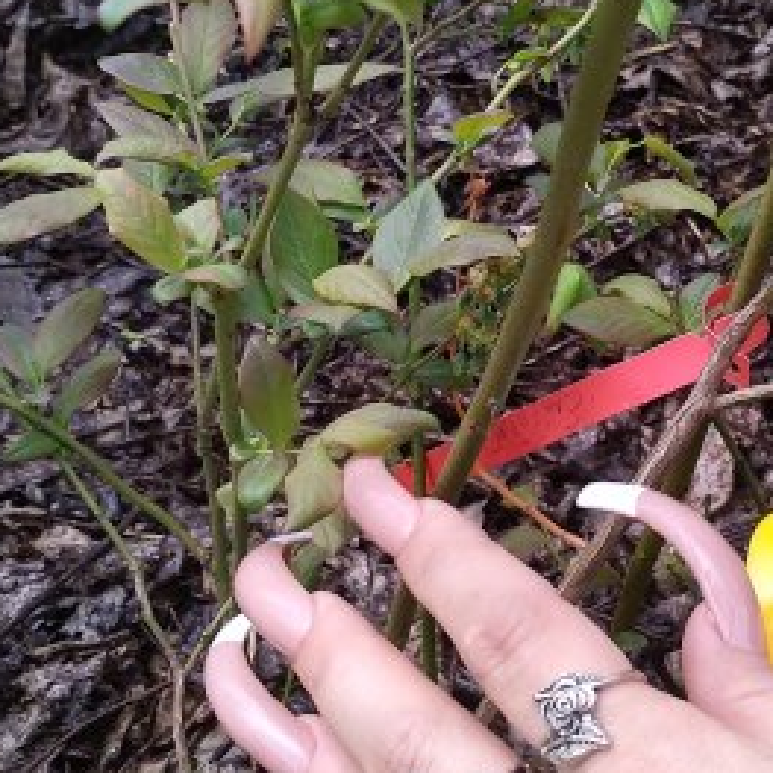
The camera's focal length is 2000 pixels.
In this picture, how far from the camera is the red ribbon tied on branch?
46 centimetres
